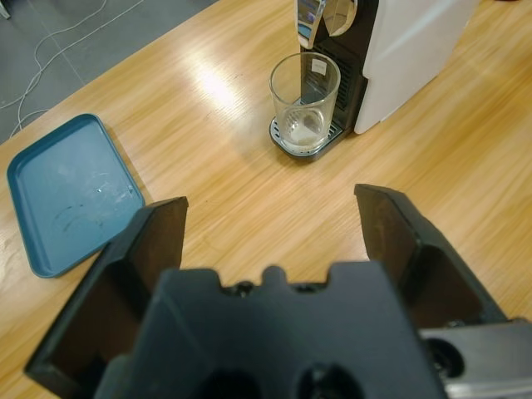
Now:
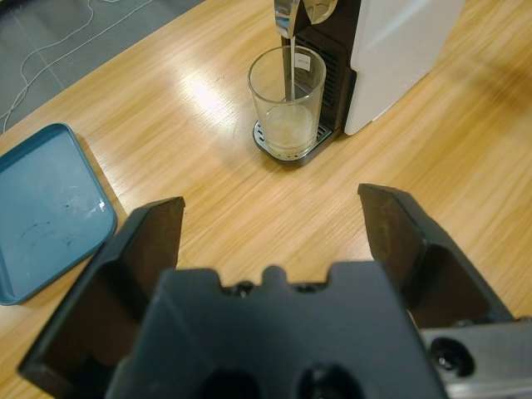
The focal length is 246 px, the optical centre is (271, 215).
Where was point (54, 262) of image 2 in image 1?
[88, 241]
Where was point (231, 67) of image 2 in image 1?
[249, 65]
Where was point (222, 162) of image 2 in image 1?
[240, 155]
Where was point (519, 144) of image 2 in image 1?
[517, 147]
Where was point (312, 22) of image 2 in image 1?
[331, 34]
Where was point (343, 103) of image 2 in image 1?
[354, 105]
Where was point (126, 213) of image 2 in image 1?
[153, 199]
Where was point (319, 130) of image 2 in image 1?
[331, 128]
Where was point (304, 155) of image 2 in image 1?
[316, 151]
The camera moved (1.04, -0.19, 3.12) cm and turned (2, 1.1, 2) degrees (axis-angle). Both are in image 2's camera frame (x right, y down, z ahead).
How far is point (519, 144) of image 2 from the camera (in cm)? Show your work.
Same point in image 1: (517, 147)
Lens distortion: too large to triangulate
Depth ≈ 29.5 cm
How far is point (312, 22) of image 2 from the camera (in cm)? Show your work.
Same point in image 1: (331, 34)
Lens distortion: small
Corrected for the turn = (331, 34) rotated by (-2, -1.1, -2) degrees = (319, 46)
Parallax in y = 46 − 22 = 24 px
Pixels from centre = 46 − 215 = -169 px
Depth = (focal length × move down − pixels from centre × move ahead) ÷ parallax = (246 × (-0.19) − (-169) × 3.12) ÷ 24 = (-46.74 − (-527.28)) ÷ 24 = 480.54 ÷ 24 = 20.0 cm
